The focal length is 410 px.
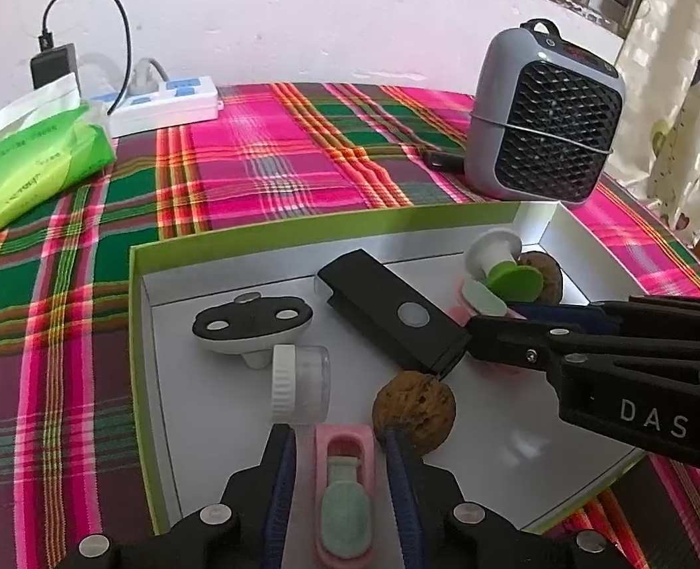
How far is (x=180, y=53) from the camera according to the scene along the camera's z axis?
0.399m

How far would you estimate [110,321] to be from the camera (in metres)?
0.158

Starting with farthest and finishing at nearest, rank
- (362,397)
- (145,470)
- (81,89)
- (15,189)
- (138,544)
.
(81,89) → (15,189) → (362,397) → (145,470) → (138,544)

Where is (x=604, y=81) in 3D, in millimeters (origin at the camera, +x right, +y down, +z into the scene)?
(176, -147, 219)

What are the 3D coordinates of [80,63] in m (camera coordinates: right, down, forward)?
(-0.313, -0.276, 0.353)

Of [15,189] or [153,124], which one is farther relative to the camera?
[153,124]

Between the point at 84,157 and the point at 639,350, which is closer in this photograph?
the point at 639,350

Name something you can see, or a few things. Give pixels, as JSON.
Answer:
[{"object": "white tray", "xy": [155, 345]}]

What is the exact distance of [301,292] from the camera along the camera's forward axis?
18.6cm

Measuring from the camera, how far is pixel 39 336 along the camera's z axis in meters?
0.147

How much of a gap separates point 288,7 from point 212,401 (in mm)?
462

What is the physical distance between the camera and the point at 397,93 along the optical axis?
0.470 meters

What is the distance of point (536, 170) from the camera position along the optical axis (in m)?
0.262

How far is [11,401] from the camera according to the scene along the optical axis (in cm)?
12.2

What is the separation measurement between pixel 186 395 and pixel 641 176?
808mm

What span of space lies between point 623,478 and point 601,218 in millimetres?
251

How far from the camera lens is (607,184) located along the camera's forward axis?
39.7 cm

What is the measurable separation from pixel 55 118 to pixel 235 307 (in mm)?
218
